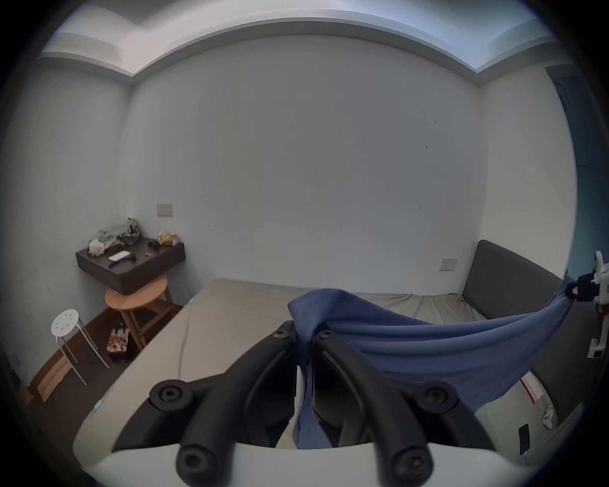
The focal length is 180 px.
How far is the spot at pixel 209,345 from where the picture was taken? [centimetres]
63.6
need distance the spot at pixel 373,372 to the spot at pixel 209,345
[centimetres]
82.8
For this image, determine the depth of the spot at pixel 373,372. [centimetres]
5.6
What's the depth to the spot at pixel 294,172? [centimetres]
98.8
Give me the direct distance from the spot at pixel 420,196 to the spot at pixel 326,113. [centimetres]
76.0
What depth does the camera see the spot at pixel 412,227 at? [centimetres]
102.1
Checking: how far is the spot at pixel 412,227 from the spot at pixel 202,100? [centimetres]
168.9
